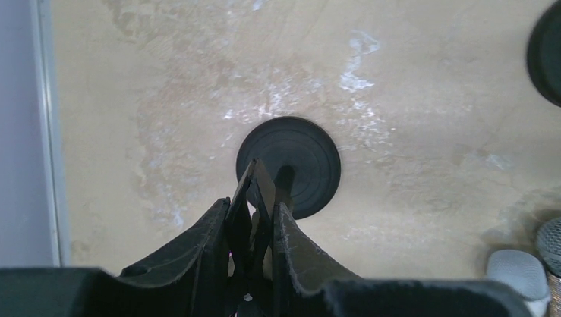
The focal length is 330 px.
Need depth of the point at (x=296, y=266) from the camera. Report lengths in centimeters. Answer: 7.6 centimeters
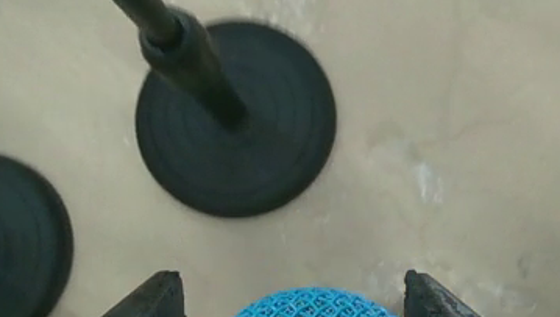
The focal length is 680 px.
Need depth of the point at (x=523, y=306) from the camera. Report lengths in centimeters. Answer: 35.1 centimeters
